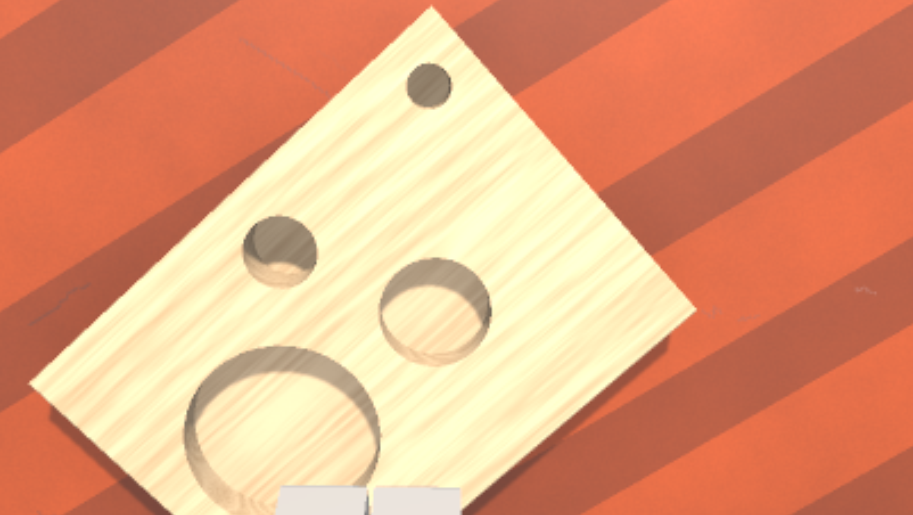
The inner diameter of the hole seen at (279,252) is 0.6 inches.
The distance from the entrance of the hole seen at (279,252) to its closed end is 0.5 inches.
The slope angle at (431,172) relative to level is 0 deg.
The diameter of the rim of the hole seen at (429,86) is 0.3 inches.
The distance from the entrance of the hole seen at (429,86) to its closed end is 0.4 inches.
